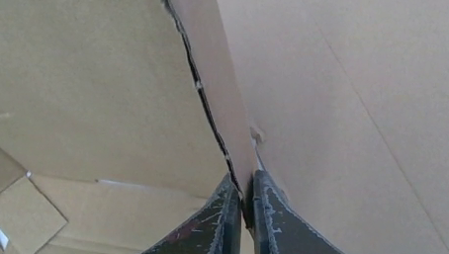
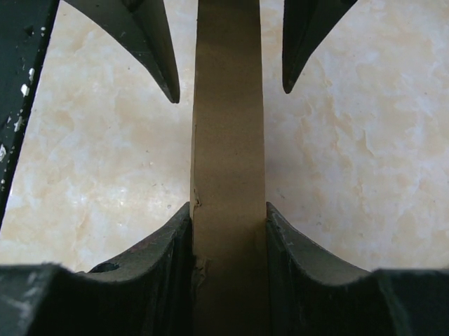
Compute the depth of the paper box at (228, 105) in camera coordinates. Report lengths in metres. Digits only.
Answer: 0.128
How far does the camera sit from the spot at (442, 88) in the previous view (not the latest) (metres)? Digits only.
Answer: 0.211
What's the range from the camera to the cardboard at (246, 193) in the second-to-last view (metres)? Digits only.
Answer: 0.125
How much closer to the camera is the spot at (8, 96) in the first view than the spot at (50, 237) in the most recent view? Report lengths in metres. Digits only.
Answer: 0.076
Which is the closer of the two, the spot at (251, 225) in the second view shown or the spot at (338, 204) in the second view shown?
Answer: spot at (251, 225) in the second view shown
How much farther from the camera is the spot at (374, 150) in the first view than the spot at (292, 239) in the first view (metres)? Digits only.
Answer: 0.119
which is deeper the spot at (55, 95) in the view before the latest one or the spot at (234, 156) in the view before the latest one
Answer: spot at (55, 95) in the view before the latest one
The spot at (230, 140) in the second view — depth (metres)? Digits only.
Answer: 0.123
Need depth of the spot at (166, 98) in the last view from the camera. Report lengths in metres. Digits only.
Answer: 0.282
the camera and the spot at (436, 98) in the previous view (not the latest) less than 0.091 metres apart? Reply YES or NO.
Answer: NO.
